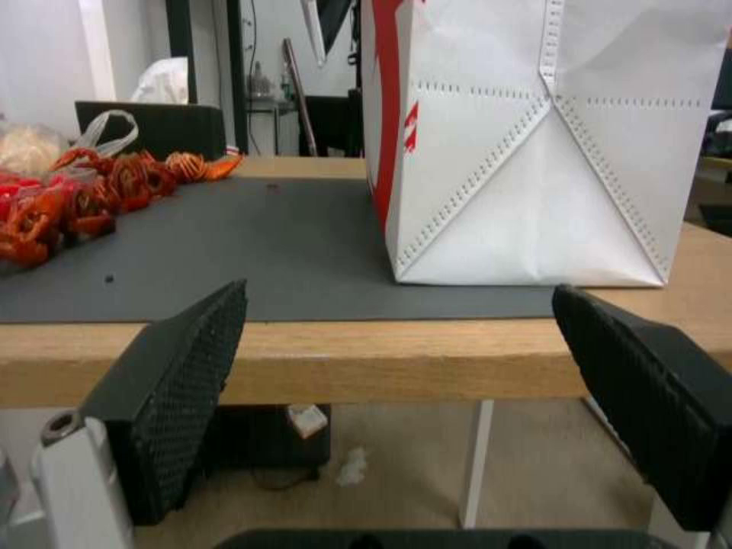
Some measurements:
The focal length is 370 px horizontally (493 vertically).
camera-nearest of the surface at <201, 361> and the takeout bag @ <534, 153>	surface at <201, 361>
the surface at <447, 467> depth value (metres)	1.264
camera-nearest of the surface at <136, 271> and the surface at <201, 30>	surface at <136, 271>
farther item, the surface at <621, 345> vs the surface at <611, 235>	surface at <611, 235>
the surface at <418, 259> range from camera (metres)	0.244
